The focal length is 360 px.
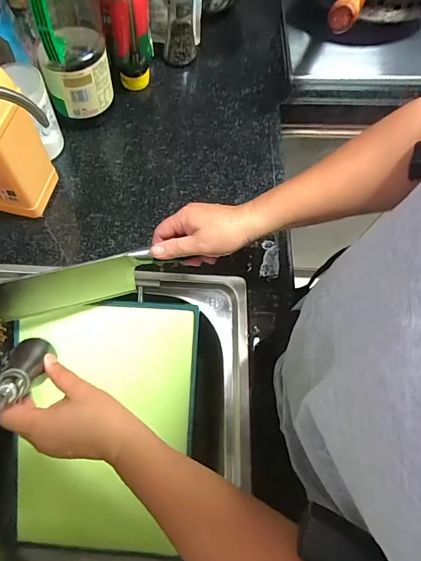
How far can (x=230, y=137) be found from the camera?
64.4 centimetres

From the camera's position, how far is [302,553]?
0.267m

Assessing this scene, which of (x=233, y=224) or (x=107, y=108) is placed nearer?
(x=233, y=224)

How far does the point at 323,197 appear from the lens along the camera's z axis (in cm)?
38.8

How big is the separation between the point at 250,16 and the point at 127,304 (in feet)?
2.116

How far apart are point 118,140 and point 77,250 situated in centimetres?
22.2

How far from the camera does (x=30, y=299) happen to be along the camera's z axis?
0.420 metres

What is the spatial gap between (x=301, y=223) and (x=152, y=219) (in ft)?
0.792

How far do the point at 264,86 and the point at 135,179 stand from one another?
0.315 metres

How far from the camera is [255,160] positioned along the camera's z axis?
62.6cm

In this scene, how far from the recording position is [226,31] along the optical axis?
0.748 metres

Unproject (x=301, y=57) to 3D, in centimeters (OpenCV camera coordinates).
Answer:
(16.1, -42.2, 73.4)

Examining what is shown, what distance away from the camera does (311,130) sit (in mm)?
766

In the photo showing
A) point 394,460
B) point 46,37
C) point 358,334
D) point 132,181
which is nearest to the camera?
point 394,460

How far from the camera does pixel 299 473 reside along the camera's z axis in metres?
0.371

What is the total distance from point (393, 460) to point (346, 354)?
3.37 inches

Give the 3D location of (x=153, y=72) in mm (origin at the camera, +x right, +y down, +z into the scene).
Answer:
(-119, -405, 706)

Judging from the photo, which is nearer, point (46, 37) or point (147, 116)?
point (46, 37)

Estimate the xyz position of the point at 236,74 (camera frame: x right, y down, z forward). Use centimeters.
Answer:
(3.9, -39.1, 71.4)

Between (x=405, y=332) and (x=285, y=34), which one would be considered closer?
(x=405, y=332)

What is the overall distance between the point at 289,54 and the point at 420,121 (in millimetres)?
468

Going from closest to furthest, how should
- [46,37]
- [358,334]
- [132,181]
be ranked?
1. [358,334]
2. [46,37]
3. [132,181]

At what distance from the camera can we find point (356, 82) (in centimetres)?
71.0
